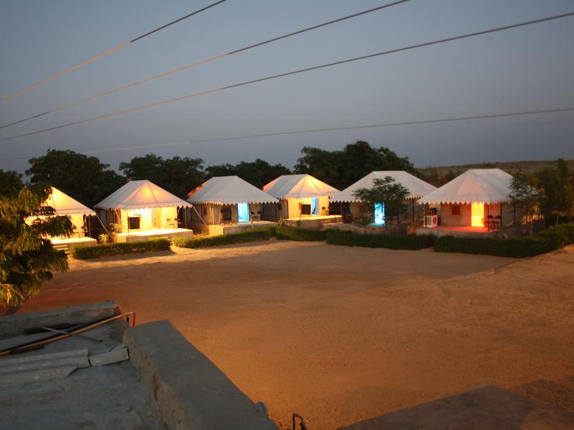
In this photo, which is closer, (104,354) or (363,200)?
(104,354)

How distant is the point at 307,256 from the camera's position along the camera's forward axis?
732 inches

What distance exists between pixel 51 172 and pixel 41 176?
77 centimetres

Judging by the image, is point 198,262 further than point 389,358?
Yes

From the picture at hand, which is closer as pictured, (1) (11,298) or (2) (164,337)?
(2) (164,337)

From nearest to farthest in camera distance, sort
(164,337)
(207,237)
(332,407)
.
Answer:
(164,337)
(332,407)
(207,237)

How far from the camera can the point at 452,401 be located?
13.6 ft

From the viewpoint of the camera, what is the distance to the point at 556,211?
71.1 feet

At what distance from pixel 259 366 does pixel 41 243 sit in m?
4.23

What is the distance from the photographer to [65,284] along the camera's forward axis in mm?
13611

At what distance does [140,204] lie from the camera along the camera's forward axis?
2488cm

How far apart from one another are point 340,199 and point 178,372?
83.1 ft

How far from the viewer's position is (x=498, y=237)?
65.4ft

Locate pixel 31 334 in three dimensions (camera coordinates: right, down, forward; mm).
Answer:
(-2865, 1341, 5251)

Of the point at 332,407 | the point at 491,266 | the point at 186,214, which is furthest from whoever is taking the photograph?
the point at 186,214

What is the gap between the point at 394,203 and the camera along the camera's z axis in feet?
76.4

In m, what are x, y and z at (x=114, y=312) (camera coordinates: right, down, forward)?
(-2.17, 1.23, 5.93)

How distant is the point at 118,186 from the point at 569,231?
24.6 m

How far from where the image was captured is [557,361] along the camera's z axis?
22.9 ft

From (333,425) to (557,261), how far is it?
43.7 feet

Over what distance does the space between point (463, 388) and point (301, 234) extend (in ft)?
59.0

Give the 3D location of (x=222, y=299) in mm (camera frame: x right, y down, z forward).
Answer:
(-1555, 2042, 11449)

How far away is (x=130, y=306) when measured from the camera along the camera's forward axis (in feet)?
34.9
